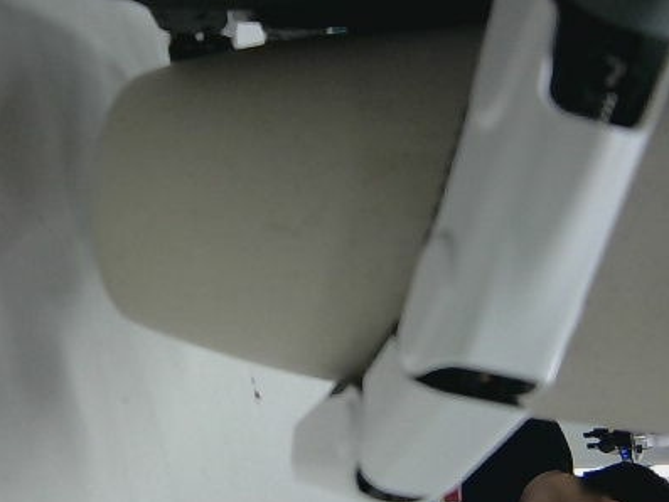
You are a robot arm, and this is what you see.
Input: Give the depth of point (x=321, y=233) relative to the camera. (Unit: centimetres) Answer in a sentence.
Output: The range from the camera to point (x=321, y=233) is 11.1 cm.
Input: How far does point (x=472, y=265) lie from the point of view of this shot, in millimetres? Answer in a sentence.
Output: Measured from the camera, point (x=472, y=265) is 86 mm away.
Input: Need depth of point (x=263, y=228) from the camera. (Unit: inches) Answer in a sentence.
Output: Along the camera's viewing axis, point (x=263, y=228) is 4.5 in out.
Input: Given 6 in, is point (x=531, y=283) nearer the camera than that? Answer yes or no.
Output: Yes
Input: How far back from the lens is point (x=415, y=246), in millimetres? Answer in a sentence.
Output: Along the camera's viewing axis, point (x=415, y=246) is 108 mm out.
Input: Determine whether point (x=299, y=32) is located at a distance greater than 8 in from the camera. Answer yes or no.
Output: No
